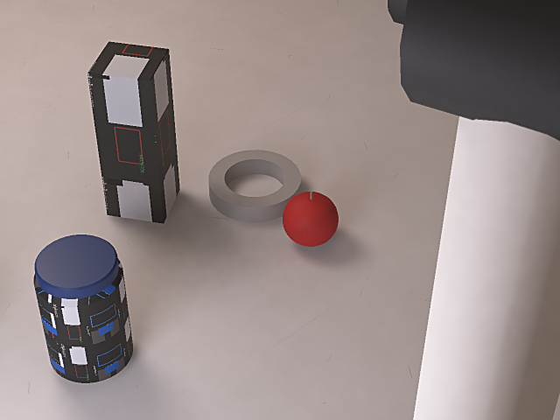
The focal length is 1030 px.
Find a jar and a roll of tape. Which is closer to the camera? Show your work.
Jar: pixel (83, 308), depth ≈ 98.4 cm
Roll of tape: pixel (253, 165), depth ≈ 131.8 cm
Compare the depths: 98.4 < 131.8
Closer to the camera: jar
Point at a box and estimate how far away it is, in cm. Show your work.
Pixel: (135, 130)
Opposite edges: (127, 44), (140, 219)
Apparent size = √((140 - 127)² + (219 - 44)²) = 175 px
Physical size ≈ 21.6 cm
Distance = focal length · physical size / apparent size = 1030 · 21.6 / 175 = 127.1 cm
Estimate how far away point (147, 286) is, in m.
1.168
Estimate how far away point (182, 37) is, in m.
1.586
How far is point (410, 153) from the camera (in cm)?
136.0
